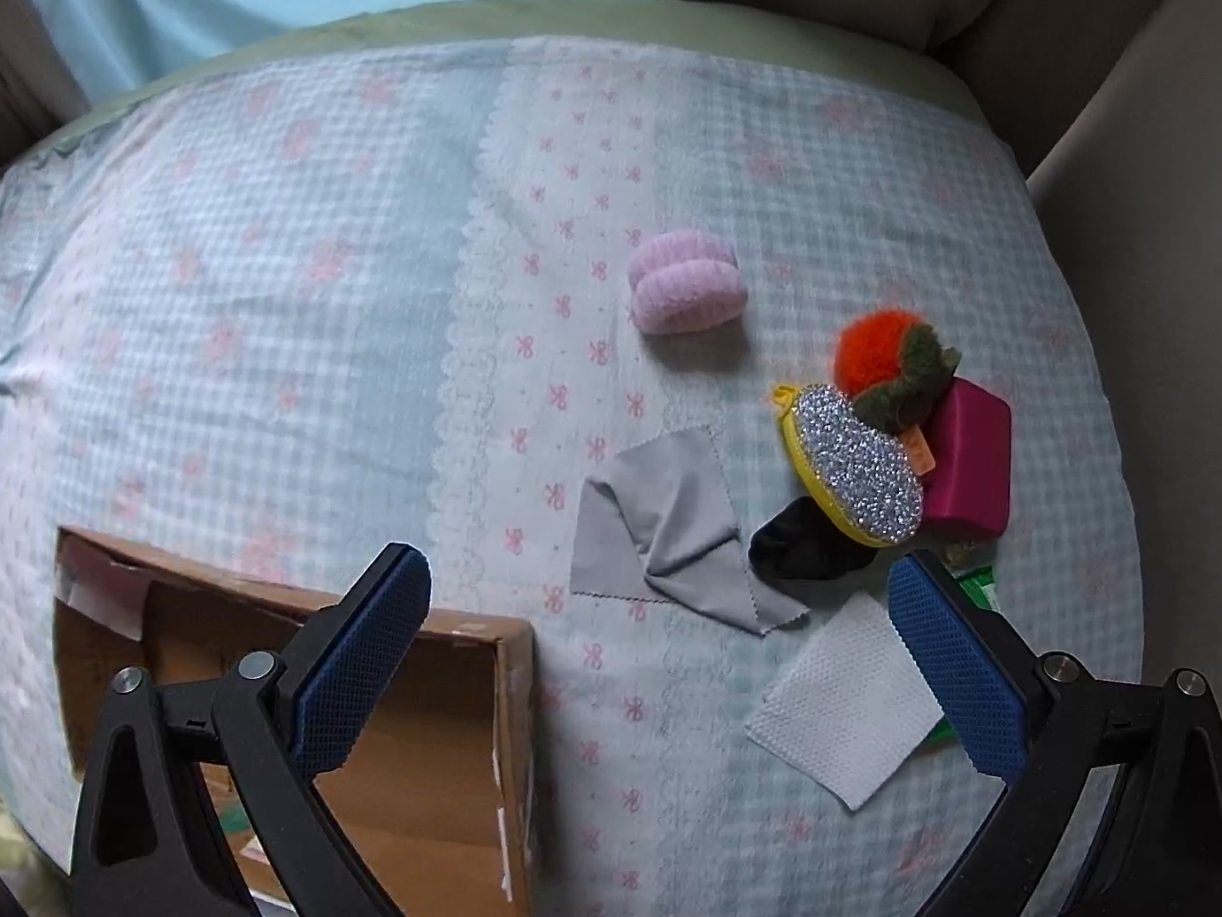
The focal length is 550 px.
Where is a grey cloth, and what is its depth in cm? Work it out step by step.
Pixel: (658, 531)
Edges: (600, 596), (736, 519)
Size in pixels = sqrt((736 - 600)**2 + (596 - 519)**2) = 156 px
Real size ~ 9.2 cm
Depth = focal length * real size / size in pixels = 550 * 9.2 / 156 = 32.4 cm
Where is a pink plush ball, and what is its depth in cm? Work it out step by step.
Pixel: (687, 287)
Edges: (631, 288), (738, 274)
Size in pixels = sqrt((738 - 631)**2 + (288 - 274)**2) = 108 px
Real size ~ 6.5 cm
Depth = focal length * real size / size in pixels = 550 * 6.5 / 108 = 33.1 cm
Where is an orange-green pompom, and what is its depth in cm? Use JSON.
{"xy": [870, 347], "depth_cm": 31.6}
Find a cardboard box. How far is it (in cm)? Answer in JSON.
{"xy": [432, 790], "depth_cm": 23.8}
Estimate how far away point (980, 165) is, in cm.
45.0
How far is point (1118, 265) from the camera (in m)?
0.48
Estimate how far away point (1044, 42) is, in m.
0.44
